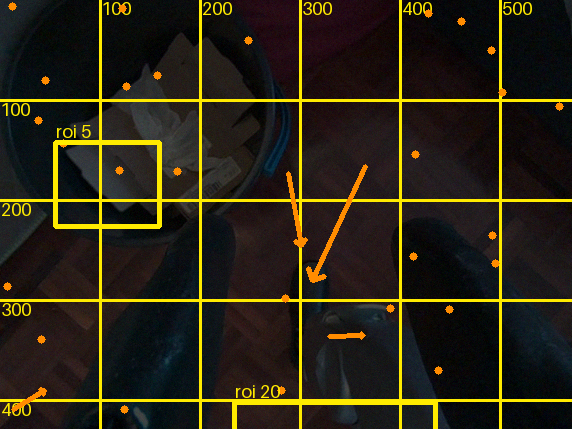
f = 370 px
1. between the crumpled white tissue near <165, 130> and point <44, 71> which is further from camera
The crumpled white tissue near <165, 130>
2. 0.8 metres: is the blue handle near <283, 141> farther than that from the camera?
Nope
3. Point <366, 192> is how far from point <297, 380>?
0.355 metres
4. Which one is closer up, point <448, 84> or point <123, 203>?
Point <123, 203>
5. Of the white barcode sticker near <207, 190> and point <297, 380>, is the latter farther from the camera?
Yep
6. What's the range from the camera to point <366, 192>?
0.648 metres
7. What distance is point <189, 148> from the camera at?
0.509 metres
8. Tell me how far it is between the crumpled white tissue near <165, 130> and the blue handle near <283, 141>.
0.194 metres
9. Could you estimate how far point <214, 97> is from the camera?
0.469 metres
